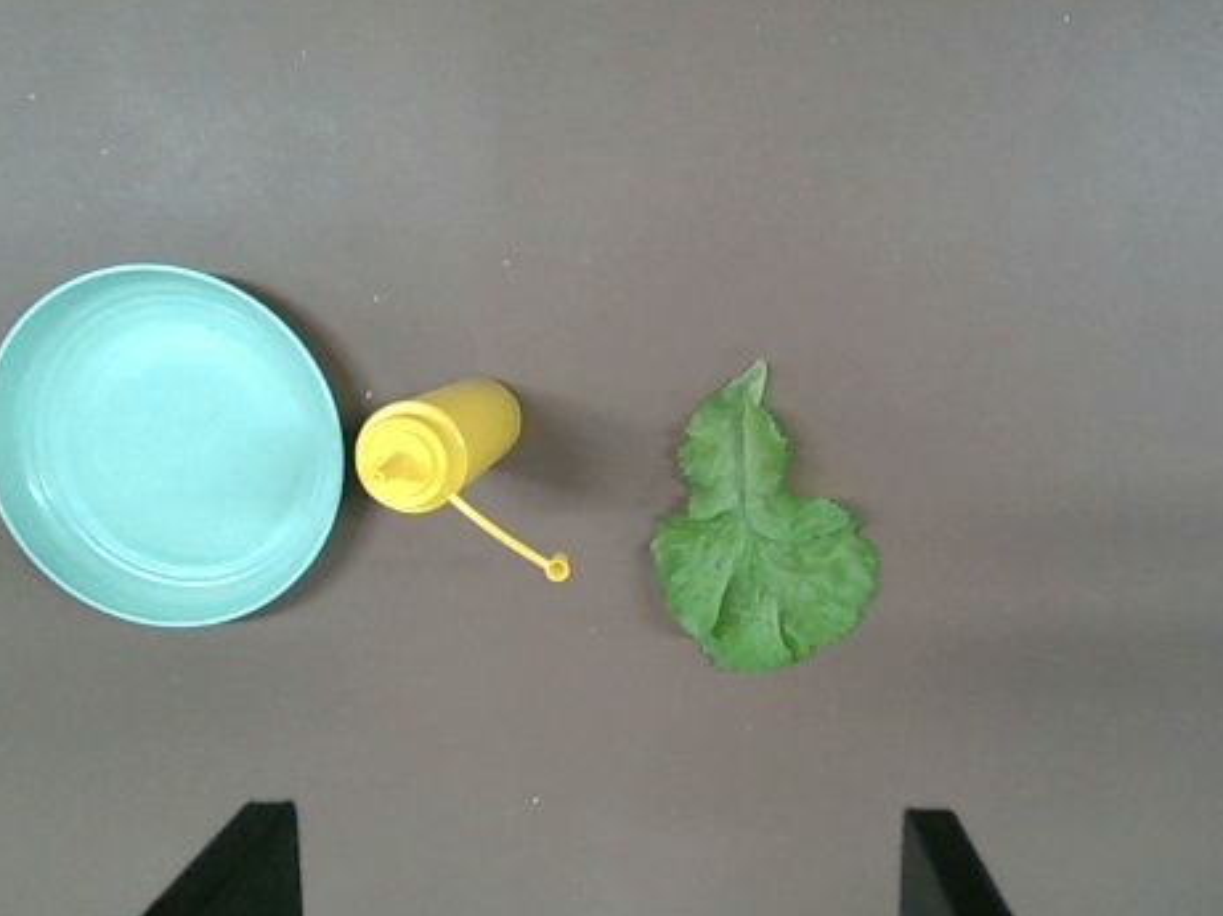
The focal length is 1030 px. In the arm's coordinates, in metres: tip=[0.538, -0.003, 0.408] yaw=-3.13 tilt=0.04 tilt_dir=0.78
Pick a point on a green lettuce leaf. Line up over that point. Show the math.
Green lettuce leaf: pixel (768, 572)
Spot straight below the gripper: (674, 459)
Offset right in the picture: about 0.050 m
Offset up in the picture: about -0.062 m
Picture right, in the arm's axes = (cos(yaw), sin(yaw)) = (cos(-3.13), sin(-3.13)) = (-1.000, -0.012)
Picture up, in the arm's axes = (-sin(yaw), cos(yaw)) = (0.012, -1.000)
Move = offset right * picture right + offset up * picture up = 0.050 * (-1.000, -0.012) + (-0.062) * (0.012, -1.000) = (-0.051, 0.061) m
New position = tip + move = (0.538, -0.003) + (-0.051, 0.061) = (0.487, 0.058) m
Distance to move = sqrt((-0.051)^2 + 0.061^2) = 0.080 m
Already lined up (within 0.02 m)? 0.080 >= 0.02, so no
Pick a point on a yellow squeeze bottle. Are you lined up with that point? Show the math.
Yellow squeeze bottle: pixel (433, 442)
Spot straight below the gripper: (674, 459)
Offset right in the picture: about -0.094 m
Offset up in the picture: about 0.030 m
Picture right, in the arm's axes = (cos(yaw), sin(yaw)) = (cos(-3.13), sin(-3.13)) = (-1.000, -0.012)
Picture up, in the arm's axes = (-sin(yaw), cos(yaw)) = (0.012, -1.000)
Move = offset right * picture right + offset up * picture up = -0.094 * (-1.000, -0.012) + 0.030 * (0.012, -1.000) = (0.094, -0.029) m
New position = tip + move = (0.538, -0.003) + (0.094, -0.029) = (0.632, -0.032) m
Distance to move = sqrt(0.094^2 + (-0.029)^2) = 0.098 m
Lined up (within 0.02 m)? 0.098 >= 0.02, so no
